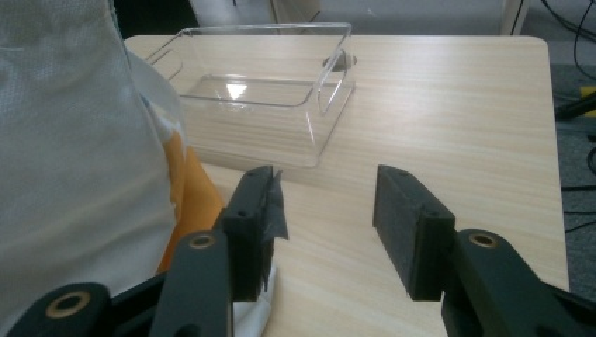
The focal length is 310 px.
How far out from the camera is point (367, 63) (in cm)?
42.5

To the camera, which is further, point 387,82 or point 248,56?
point 248,56

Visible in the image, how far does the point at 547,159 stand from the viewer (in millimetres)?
267

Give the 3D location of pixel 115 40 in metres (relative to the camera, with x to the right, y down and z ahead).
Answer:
(-0.075, -0.053, 0.125)

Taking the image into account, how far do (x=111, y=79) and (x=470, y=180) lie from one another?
274 mm

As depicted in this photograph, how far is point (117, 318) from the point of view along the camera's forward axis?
59mm

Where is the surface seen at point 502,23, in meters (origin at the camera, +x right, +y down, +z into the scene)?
(0.990, -0.709, 1.467)

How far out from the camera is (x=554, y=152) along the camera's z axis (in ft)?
0.887

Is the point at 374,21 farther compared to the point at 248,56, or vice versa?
the point at 374,21

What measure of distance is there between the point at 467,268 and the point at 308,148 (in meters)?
0.278

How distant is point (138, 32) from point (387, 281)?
1.621 m

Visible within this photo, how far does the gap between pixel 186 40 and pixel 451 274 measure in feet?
1.579

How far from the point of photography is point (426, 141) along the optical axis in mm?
309

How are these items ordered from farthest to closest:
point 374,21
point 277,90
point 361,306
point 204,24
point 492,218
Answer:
point 204,24
point 374,21
point 277,90
point 492,218
point 361,306

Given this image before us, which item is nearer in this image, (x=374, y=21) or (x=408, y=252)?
(x=408, y=252)

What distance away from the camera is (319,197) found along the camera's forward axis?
11.34 inches

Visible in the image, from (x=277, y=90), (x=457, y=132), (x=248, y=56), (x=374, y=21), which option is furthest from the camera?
(x=374, y=21)

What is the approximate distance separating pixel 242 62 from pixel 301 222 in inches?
12.93

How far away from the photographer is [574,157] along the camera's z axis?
0.985 metres

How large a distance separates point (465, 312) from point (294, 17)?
194.0 centimetres

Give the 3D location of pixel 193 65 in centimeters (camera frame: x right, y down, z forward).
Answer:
(-16.8, -16.7, 48.9)

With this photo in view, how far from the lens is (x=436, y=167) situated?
0.285 meters

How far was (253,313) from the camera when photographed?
0.722 feet
